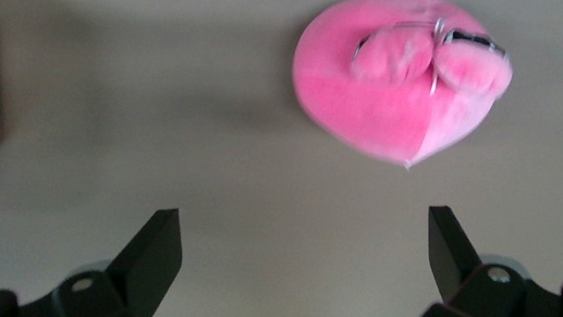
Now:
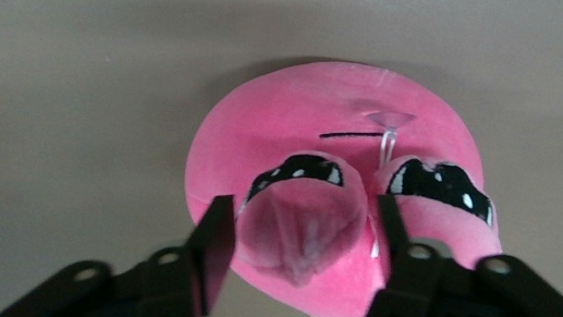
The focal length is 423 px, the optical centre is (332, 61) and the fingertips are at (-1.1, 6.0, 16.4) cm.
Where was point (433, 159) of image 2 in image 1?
[470, 30]
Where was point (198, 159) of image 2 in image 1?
[308, 46]
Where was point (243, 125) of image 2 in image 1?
[341, 21]
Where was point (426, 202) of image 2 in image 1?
[467, 43]
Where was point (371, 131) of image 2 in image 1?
[428, 21]
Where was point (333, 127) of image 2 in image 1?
[404, 19]
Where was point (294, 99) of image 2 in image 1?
[375, 6]
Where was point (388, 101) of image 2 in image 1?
[437, 9]
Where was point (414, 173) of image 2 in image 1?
[459, 33]
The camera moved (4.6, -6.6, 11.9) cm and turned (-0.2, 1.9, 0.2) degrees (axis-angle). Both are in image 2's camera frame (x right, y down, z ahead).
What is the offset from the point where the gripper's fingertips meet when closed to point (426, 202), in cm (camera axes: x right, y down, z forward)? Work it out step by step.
Match in image 1: (467, 43)
Lens distortion: small
With the camera's turn undone = (467, 43) rotated by (0.2, -1.9, -0.2) degrees = (452, 41)
Disparity in y = 41 - 202 = -161 px
Pixels from centre = 41 - 61 = -20 px
Depth = (focal length × move down - pixels from centre × move ahead) / disparity = (423 × (-6.6) - (-20) × 11.9) / (-161) = (-2791.8 - (-238)) / (-161) = -2553.8 / (-161) = 15.9 cm
Right of the camera = (x - centre x) × depth / focal length = (426 - 332) × 15.9 / 423 = 3.5 cm
Down from the camera = (y - centre y) × depth / focal length = (202 - 61) × 15.9 / 423 = 5.3 cm
Offset = (right, down, depth) - fingertips = (3.5, 5.3, 15.9) - (-1.1, 6.0, 16.4) = (4.6, -0.7, -0.5) cm
Between the fingers? maybe
